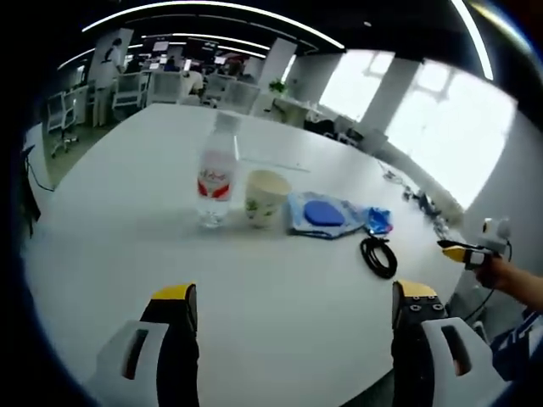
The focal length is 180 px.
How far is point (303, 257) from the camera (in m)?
0.302
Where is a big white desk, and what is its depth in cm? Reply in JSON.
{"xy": [280, 305], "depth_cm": 22.0}
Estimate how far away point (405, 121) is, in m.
2.100
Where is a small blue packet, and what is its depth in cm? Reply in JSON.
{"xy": [378, 220], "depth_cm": 49.1}
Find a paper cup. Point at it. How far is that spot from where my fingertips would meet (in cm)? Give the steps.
Where the fingertips would meet: pixel (285, 278), depth ≈ 12.4 cm
Paper cup: pixel (266, 197), depth ≈ 27.2 cm
Forward = object depth - fingertip depth = 27.2 - 12.4 = 14.8 cm
Right of the fingertips ≈ -3.1 cm
Down from the fingertips ≈ -6.8 cm
Distance = √(forward² + right² + down²) = √(14.8² + (-3.1)² + (-6.8)²) = 16.6 cm
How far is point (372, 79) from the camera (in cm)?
256.5
